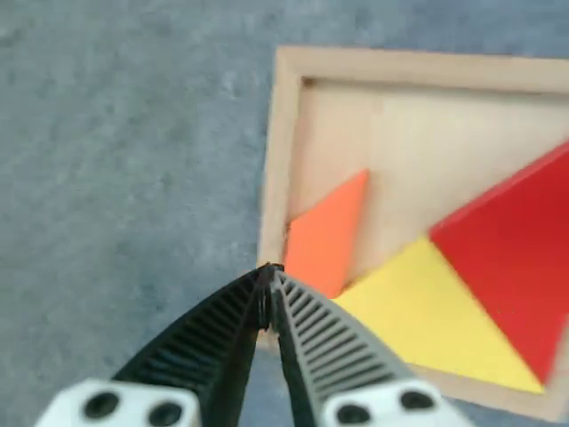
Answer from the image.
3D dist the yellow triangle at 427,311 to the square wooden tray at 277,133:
9 centimeters.
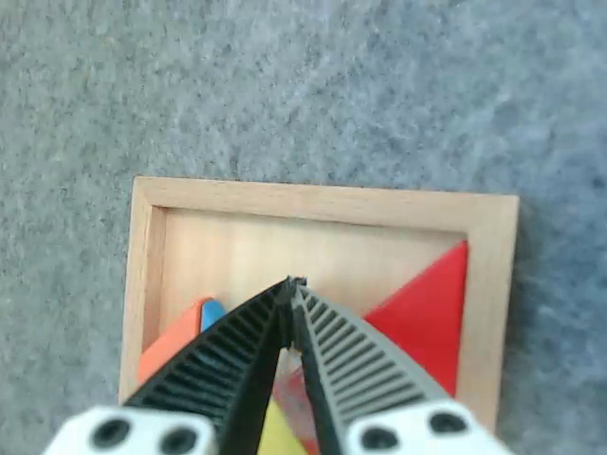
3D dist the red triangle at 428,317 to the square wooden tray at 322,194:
4 centimeters.
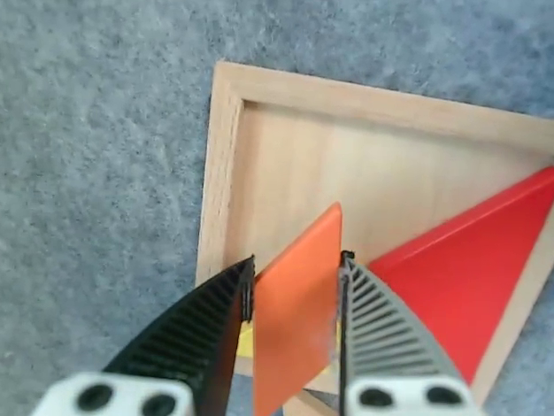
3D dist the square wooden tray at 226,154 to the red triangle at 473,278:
9 centimeters.
